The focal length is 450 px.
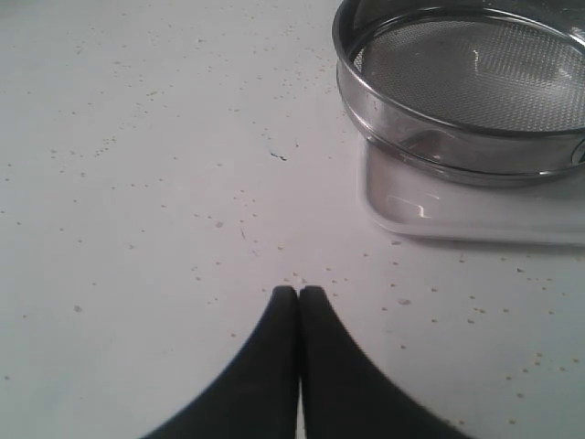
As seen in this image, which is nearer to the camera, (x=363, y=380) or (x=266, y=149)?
(x=363, y=380)

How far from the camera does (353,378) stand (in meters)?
0.075

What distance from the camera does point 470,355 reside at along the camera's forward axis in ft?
0.722

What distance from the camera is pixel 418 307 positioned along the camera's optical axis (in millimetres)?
238

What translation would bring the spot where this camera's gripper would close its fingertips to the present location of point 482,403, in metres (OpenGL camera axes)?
(0.085, -0.060, -0.086)

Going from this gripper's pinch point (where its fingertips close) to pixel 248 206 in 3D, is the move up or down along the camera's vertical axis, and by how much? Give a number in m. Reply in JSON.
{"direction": "up", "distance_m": 0.027}

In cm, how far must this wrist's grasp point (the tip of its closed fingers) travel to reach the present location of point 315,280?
13.5

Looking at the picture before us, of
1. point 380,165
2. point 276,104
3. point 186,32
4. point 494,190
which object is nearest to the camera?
point 494,190

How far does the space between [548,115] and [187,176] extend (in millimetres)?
248

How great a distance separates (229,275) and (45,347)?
0.103 meters

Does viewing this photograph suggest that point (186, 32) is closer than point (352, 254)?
No

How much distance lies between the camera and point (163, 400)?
0.716 feet

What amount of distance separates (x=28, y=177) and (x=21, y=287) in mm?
96

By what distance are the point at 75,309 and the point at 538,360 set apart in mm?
243

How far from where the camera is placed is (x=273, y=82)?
0.377 m

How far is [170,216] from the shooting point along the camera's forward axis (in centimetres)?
29.3

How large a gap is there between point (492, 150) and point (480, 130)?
0.60 inches

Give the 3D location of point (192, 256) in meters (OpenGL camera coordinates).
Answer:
(-0.059, -0.035, -0.271)

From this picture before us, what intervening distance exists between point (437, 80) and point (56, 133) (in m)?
0.296

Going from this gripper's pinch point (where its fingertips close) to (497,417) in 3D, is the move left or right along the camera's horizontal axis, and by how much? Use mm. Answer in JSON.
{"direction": "right", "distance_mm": 90}

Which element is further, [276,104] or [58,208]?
[276,104]

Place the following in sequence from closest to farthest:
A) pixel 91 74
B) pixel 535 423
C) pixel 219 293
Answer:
pixel 535 423 → pixel 219 293 → pixel 91 74

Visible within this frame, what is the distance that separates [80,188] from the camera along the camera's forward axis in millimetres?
316

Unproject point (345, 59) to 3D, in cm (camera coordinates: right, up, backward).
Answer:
(3.3, 8.5, -27.6)

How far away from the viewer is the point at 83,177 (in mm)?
323

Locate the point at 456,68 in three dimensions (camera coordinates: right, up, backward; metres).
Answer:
(0.126, 0.100, -0.344)

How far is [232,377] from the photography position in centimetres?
7.6
